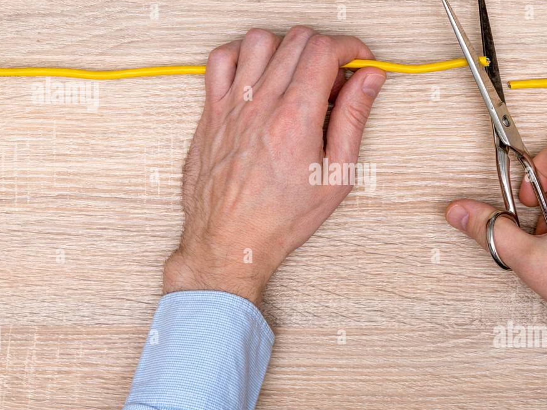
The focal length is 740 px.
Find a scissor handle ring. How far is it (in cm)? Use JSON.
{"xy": [492, 235], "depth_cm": 47.7}
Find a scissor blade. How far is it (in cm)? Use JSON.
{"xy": [472, 59], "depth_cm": 48.7}
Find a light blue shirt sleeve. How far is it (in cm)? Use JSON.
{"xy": [196, 374], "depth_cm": 46.3}
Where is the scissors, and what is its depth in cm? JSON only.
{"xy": [499, 122], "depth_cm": 48.2}
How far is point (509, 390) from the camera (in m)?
0.51
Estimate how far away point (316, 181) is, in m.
0.49
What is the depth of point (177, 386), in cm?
46.1
